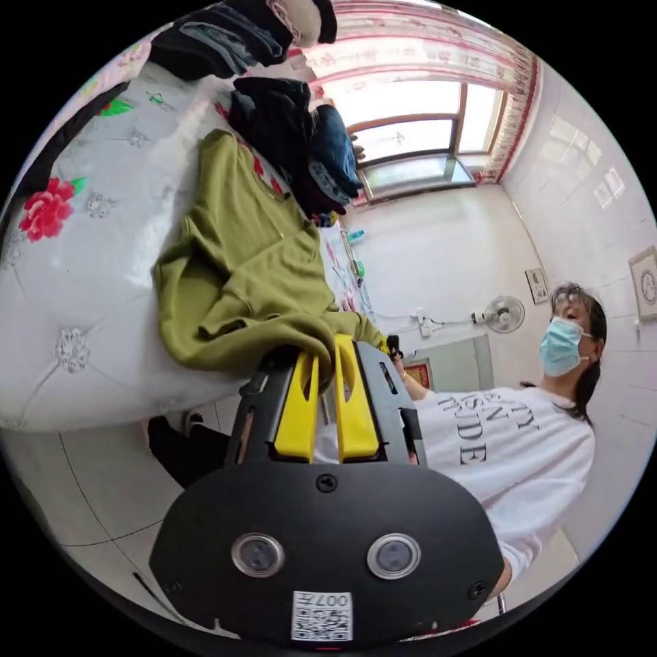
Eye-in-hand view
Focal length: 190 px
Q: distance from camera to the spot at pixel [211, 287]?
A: Estimated at 24.4 cm.
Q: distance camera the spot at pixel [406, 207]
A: Somewhere near 238.4 cm.
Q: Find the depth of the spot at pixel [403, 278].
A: Depth: 251.2 cm.
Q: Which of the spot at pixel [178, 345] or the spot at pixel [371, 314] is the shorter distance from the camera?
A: That would be the spot at pixel [178, 345].
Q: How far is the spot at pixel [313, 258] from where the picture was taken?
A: Roughly 66.4 cm from the viewpoint.
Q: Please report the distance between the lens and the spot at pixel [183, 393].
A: 18.7 cm.
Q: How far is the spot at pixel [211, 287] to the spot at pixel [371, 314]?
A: Looks like 238.7 cm.
